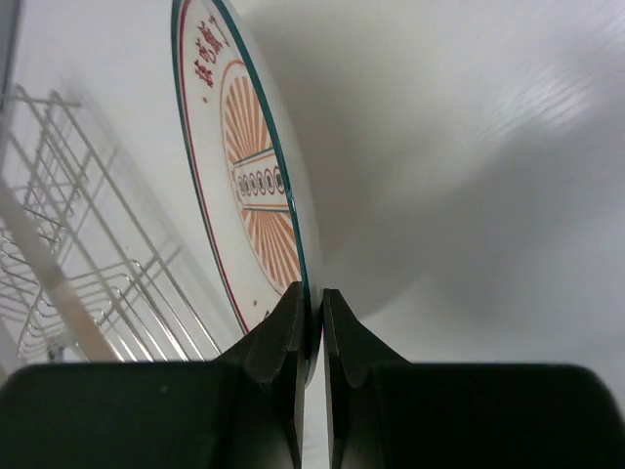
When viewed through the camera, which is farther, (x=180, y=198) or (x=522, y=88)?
(x=180, y=198)

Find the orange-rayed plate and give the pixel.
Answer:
[244, 186]

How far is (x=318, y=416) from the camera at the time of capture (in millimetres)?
303

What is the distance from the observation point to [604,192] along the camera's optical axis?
6.08 inches

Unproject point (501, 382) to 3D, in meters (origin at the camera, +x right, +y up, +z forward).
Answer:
(0.015, -0.012, 0.032)

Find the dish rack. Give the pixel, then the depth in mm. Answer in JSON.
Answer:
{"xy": [68, 244], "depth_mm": 462}

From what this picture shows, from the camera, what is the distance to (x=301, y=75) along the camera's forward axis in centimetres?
21.4

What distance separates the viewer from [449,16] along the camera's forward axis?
0.541ft

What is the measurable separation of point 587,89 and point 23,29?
465 mm

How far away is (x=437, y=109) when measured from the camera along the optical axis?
0.590ft

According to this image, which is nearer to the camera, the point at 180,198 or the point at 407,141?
the point at 407,141

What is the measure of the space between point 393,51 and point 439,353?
165mm

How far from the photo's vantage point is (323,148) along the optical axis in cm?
22.1

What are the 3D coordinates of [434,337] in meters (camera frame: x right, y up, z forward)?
(0.066, -0.057, 0.221)

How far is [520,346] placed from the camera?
0.638 feet

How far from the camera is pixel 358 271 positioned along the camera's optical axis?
23.6 centimetres

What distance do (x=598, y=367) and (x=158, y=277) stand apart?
13.64 inches

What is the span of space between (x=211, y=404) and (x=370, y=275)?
19.9cm

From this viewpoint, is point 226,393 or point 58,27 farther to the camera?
point 58,27
